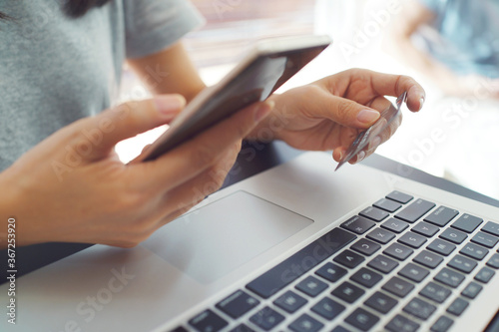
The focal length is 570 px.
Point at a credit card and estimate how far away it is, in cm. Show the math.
Location: (373, 131)
Endpoints: (334, 169), (406, 93)
Size in the image = √((406 - 334)² + (169 - 93)²) = 105 px
Physical size ≈ 7.7 cm
Distance from the camera = focal length · physical size / size in the image = 570 · 7.7 / 105 = 41.8 cm
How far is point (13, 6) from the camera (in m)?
0.489
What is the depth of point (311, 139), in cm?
50.1
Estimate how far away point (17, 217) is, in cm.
32.6
